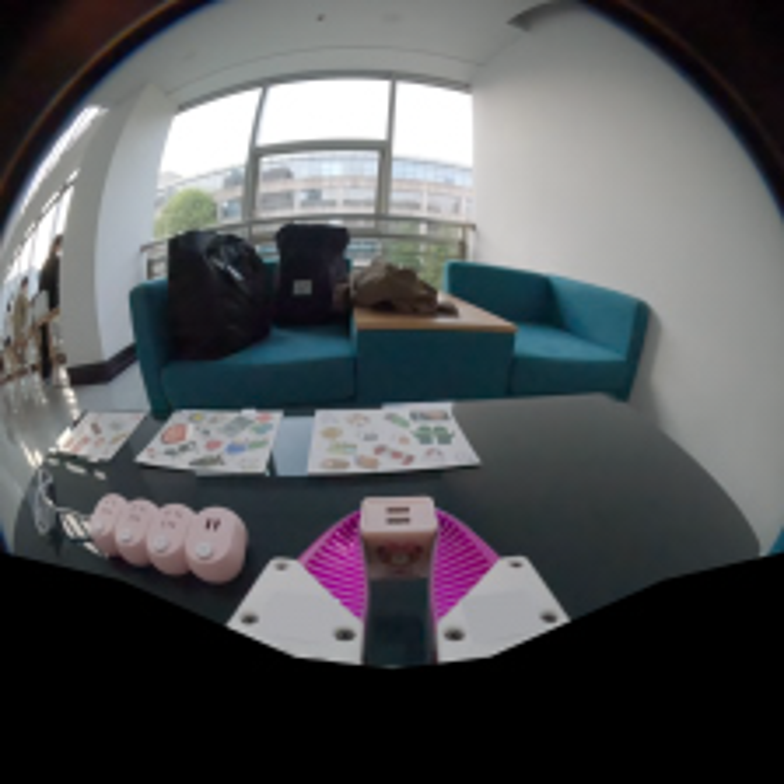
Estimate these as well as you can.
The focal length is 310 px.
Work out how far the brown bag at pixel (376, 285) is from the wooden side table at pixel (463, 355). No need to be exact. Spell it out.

three hundred eighteen millimetres

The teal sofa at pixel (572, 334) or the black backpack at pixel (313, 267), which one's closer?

the black backpack

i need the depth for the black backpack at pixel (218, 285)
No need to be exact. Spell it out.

seven hundred twenty-four millimetres

